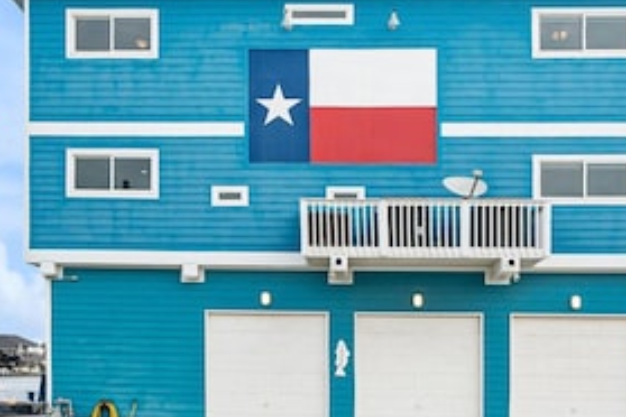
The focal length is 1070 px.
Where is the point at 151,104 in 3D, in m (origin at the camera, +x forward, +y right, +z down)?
(20.06, -3.01, -1.95)

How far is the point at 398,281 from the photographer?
64.5 feet

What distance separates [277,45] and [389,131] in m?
2.63

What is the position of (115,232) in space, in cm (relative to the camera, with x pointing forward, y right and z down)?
(1999, -365, 43)

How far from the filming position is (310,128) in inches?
775

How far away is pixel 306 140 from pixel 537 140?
424 centimetres

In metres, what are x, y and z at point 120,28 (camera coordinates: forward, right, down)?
(20.23, -3.62, -3.41)

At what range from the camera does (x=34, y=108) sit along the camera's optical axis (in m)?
20.2

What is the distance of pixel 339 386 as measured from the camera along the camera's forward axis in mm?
19629

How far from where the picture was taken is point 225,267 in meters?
19.7

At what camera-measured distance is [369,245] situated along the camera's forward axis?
1879cm

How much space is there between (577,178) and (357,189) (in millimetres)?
4017

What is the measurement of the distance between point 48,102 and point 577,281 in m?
10.4

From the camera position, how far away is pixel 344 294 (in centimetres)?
1968

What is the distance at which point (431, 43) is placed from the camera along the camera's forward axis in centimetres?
1968

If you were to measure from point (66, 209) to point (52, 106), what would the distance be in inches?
77.2

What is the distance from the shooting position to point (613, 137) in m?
19.3

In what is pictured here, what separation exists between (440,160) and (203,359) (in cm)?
572
